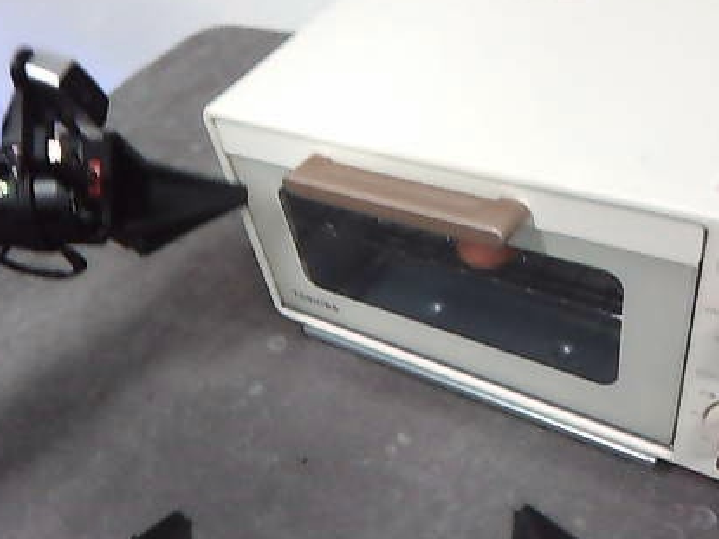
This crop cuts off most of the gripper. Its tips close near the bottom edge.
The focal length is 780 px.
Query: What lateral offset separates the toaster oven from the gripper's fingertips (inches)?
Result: 4.2 in right, more or less.
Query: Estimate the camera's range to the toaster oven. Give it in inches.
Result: Depth: 13.9 in.
